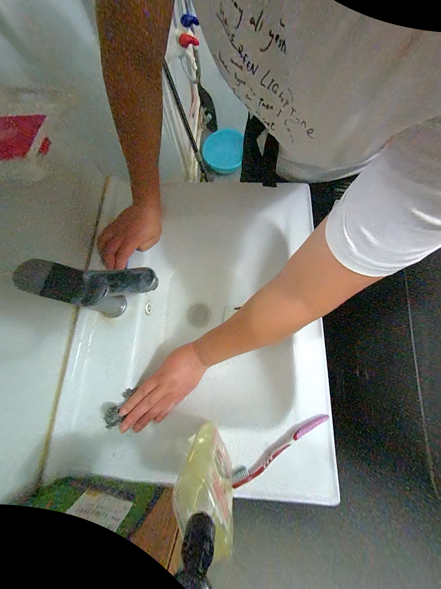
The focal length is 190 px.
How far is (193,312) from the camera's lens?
0.483m

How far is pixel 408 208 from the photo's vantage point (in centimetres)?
13.6

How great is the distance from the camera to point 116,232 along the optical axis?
367 millimetres

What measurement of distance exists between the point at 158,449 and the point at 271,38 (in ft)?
1.749

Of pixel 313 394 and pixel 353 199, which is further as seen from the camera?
pixel 313 394

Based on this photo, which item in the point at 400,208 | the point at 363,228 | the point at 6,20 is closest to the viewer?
the point at 400,208

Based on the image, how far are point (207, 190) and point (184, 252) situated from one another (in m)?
0.154

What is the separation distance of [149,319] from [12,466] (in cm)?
27.3

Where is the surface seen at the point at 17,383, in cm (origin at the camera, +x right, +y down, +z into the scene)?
(-30.0, 13.1, 27.5)

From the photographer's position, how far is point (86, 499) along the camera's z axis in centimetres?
26.2

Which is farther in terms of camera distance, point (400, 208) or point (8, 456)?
point (8, 456)

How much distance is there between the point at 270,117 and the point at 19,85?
35.2 centimetres

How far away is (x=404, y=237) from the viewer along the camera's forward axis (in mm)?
150

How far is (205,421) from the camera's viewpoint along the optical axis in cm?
33.5

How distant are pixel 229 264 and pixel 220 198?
0.514ft

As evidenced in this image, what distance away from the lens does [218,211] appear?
1.504ft

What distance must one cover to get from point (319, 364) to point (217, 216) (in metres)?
0.392

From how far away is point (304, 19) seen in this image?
0.156 meters

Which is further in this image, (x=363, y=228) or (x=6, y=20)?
(x=6, y=20)

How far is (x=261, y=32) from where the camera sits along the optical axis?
6.63 inches

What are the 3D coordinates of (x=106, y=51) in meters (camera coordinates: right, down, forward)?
(-0.148, -0.317, 0.243)

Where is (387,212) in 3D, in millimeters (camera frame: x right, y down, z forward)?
(129, -63, 144)

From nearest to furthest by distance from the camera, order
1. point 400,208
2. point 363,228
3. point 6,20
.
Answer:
point 400,208
point 363,228
point 6,20
